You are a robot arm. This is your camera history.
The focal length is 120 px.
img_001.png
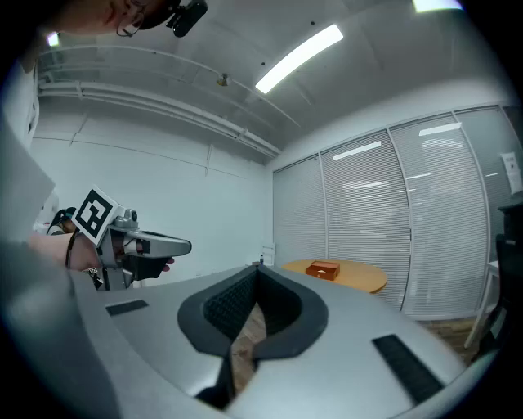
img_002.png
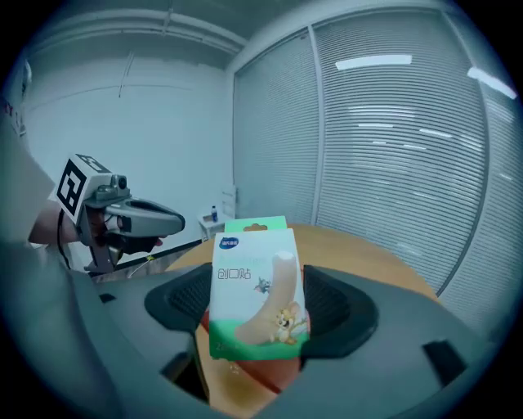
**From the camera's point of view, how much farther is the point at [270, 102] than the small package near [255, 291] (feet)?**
2.8

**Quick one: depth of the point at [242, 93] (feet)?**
3.7

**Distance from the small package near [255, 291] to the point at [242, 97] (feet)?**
5.7

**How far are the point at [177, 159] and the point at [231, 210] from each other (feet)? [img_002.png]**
3.1

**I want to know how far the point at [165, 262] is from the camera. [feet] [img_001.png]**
0.6

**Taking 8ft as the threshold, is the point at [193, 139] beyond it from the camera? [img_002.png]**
No.

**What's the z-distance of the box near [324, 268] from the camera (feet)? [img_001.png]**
3.1

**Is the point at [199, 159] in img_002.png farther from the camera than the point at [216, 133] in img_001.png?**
No.

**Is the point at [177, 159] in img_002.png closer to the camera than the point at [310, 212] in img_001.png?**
Yes.

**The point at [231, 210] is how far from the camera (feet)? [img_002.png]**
5.4

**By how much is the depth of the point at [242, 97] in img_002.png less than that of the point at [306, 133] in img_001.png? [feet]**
3.3

